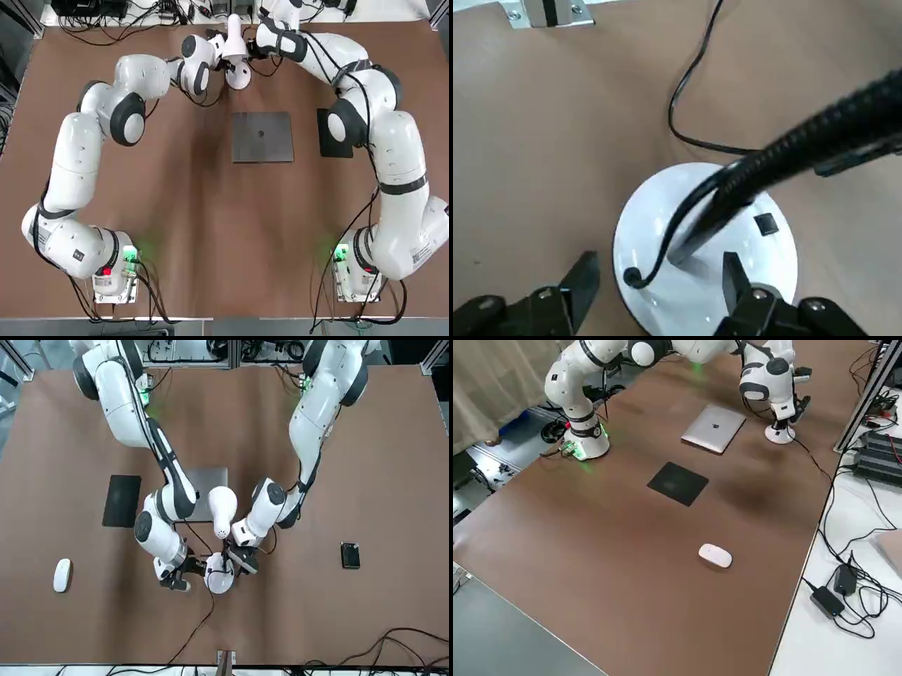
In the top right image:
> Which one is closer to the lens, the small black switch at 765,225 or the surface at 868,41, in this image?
It looks like the small black switch at 765,225 is nearer.
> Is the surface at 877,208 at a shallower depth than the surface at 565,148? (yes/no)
no
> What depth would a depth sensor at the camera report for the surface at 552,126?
Close to 0.241 meters.
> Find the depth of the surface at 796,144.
The camera is 0.063 meters from the surface at 796,144.
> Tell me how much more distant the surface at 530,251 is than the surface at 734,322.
It's 0.115 meters deeper.
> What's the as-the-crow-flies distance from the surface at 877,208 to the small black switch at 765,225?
About 0.134 meters apart.
